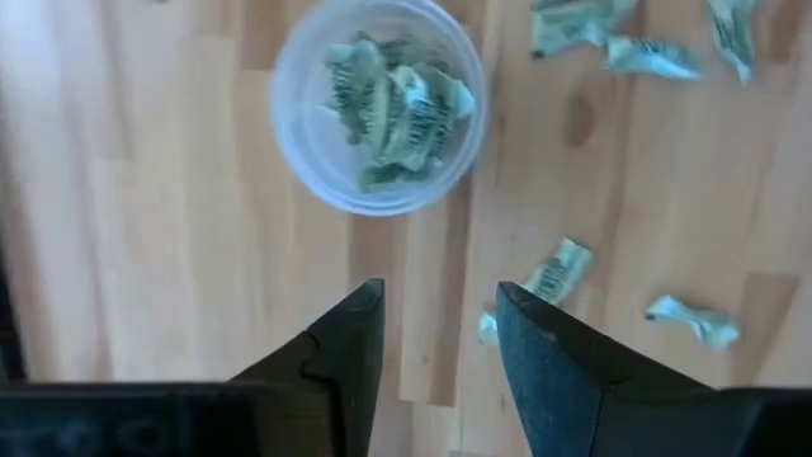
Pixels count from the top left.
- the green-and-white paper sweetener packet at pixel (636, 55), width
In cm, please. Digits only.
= 1.9
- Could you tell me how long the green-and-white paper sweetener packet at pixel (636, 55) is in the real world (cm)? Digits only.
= 5.4
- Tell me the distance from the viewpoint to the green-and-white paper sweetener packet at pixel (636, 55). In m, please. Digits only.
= 0.246
